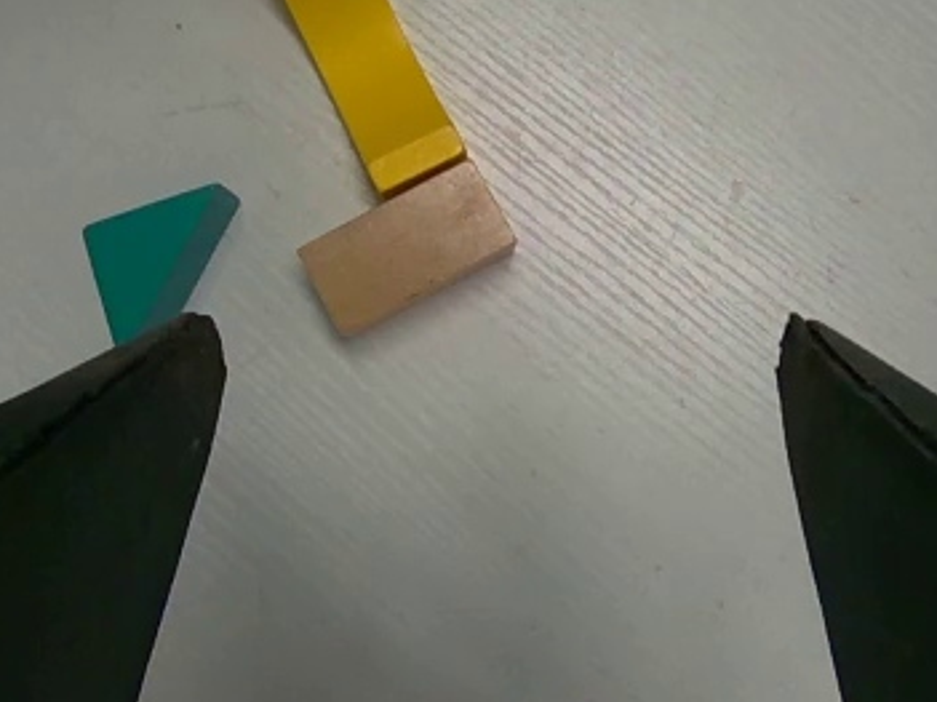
- Would light from a torch held at the teal triangle have to travel left or right across the picture to reach the tan block seen at column 431, row 236?
- Right.
- If the photo were cut vertically halfway between the teal triangle and the tan block seen at column 431, row 236, would the tan block seen at column 431, row 236 be on the left or right piece?
- Right.
